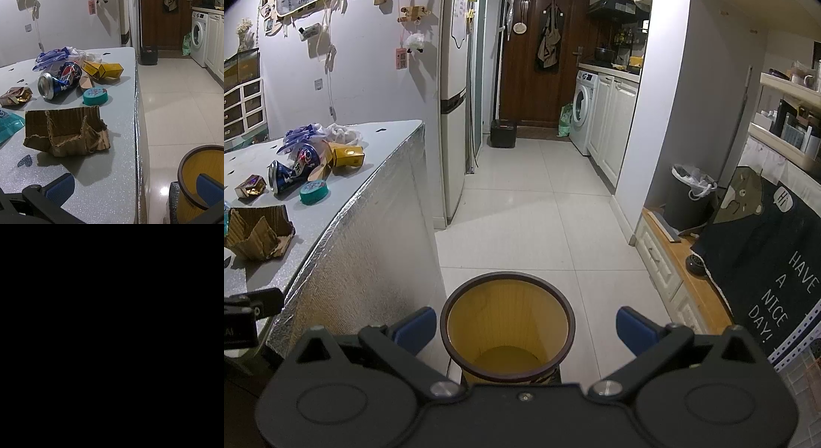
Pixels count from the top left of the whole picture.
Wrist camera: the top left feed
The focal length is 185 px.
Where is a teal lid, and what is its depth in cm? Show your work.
Position in the image: (96, 96)
Edges: (82, 96), (108, 95)
Size in the image = √((108 − 82)² + (96 − 95)²) = 26 px
Physical size ≈ 4.9 cm
Distance from the camera = focal length × physical size / size in the image = 185 × 4.9 / 26 = 34.9 cm
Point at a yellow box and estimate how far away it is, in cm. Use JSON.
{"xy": [104, 69], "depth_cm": 39.1}
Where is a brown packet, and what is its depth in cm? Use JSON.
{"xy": [15, 96], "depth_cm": 35.1}
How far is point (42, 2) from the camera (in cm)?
91.3
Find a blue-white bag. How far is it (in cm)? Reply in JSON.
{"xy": [54, 56], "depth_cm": 42.6}
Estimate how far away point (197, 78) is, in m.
2.23
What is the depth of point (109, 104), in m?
0.34
